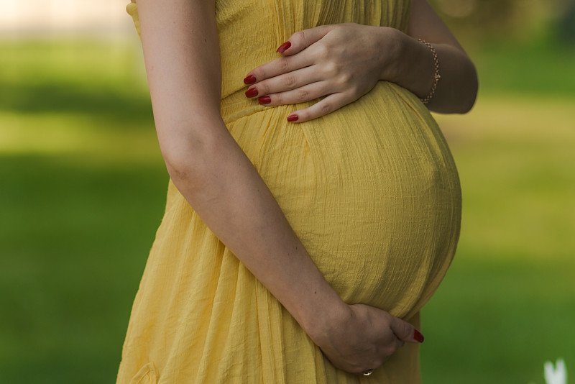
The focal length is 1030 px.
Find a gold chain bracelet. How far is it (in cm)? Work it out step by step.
Pixel: (435, 75)
Edges: (426, 103), (432, 45)
Apparent size = √((432 - 426)² + (103 - 45)²) = 58 px
Actual size ≈ 6.5 cm
Depth = focal length × actual size / apparent size = 1030 × 6.5 / 58 = 115.4 cm
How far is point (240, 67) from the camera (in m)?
0.982
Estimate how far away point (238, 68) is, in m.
0.983
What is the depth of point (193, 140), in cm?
89.3
